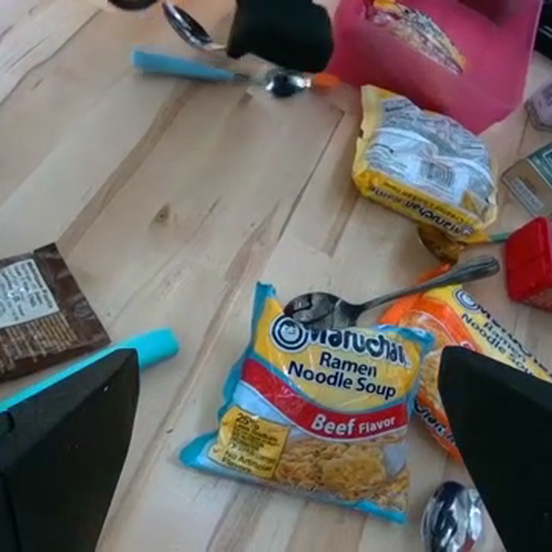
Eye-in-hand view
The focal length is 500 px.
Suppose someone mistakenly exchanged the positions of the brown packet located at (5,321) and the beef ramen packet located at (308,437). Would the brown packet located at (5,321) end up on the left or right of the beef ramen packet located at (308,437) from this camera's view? Right
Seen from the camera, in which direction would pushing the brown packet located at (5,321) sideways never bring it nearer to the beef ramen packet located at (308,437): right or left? Left
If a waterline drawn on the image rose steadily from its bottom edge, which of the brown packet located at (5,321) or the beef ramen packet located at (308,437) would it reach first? The beef ramen packet
